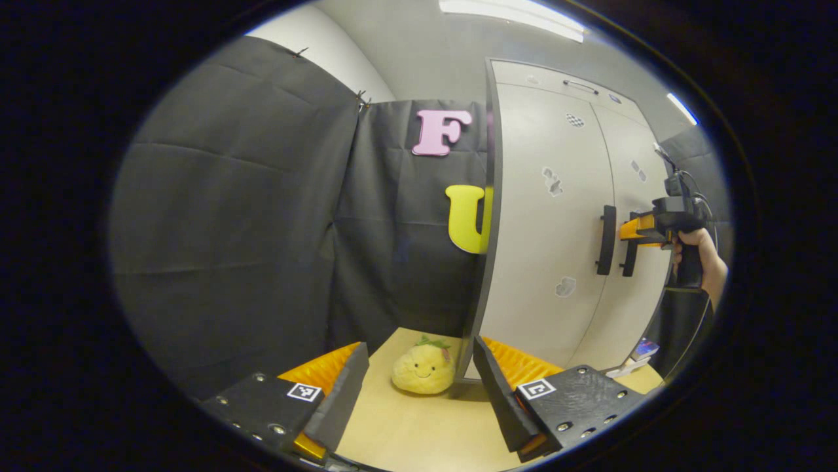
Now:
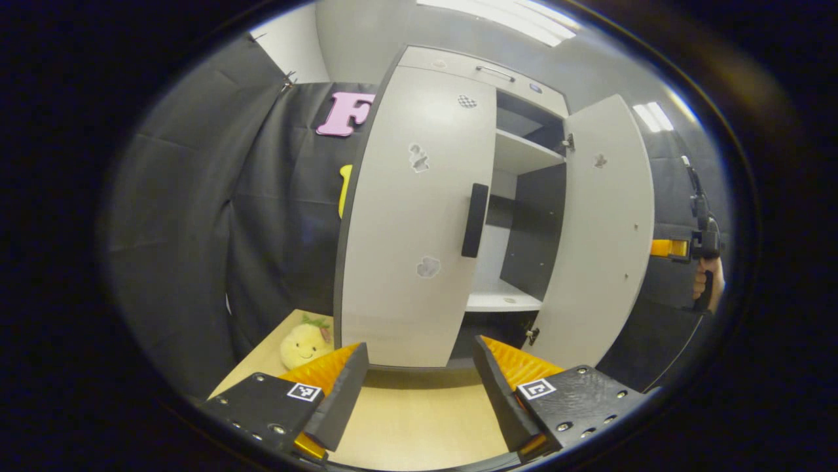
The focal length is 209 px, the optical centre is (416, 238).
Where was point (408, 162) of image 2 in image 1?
[545, 187]
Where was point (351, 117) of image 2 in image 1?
[443, 135]
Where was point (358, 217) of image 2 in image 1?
[503, 242]
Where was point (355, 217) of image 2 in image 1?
[500, 243]
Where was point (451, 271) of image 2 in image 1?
[585, 289]
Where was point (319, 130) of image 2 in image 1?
[415, 150]
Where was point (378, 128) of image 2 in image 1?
[507, 152]
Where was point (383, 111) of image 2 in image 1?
[507, 134]
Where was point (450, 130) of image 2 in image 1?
[570, 151]
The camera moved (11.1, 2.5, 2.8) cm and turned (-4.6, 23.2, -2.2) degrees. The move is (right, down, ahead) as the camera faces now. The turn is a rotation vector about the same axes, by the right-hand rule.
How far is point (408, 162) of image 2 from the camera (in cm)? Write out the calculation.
Match in image 1: (545, 187)
Lens distortion: too large to triangulate
Depth ≈ 36.0 cm
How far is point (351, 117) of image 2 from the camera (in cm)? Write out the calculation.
Match in image 1: (443, 135)
Lens distortion: too large to triangulate
Depth ≈ 82.0 cm
